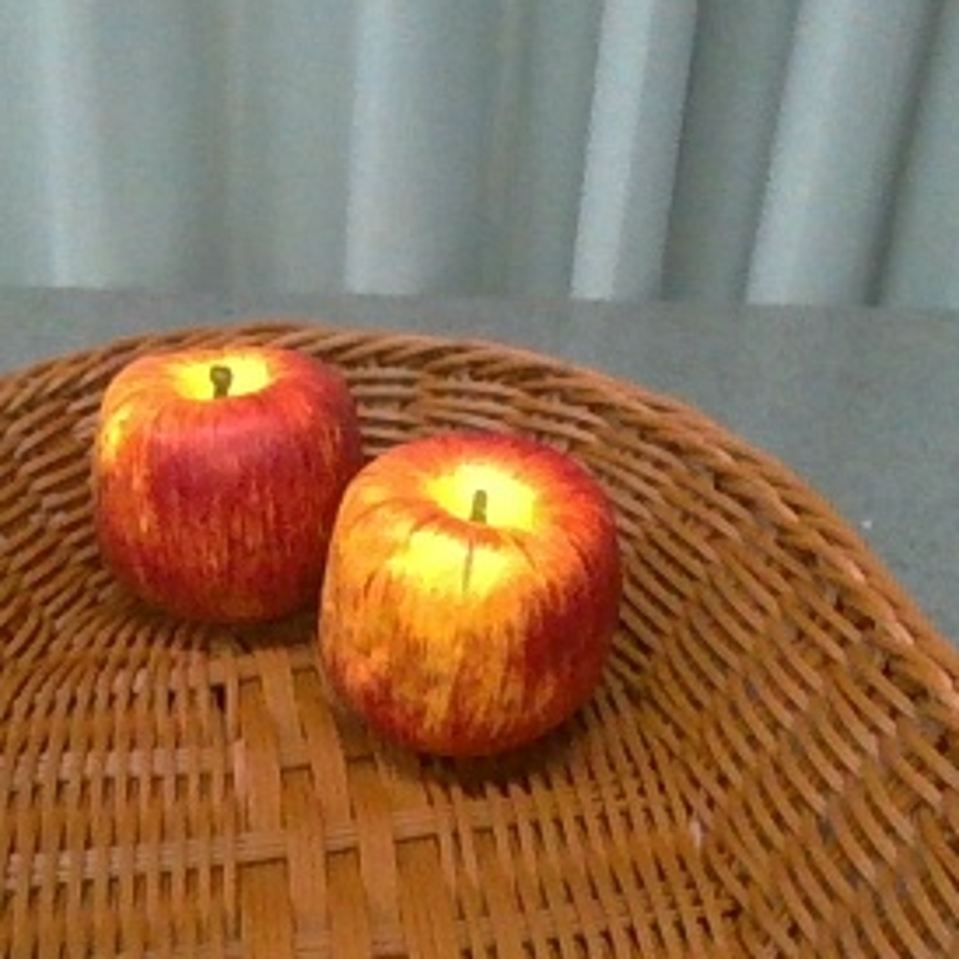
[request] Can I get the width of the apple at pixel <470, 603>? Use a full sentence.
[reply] To fit around the apple at pixel <470, 603>, the fingers should spread 6.3 cm.
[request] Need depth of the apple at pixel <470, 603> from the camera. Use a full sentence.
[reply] The apple at pixel <470, 603> is at a depth of 28.5 cm.
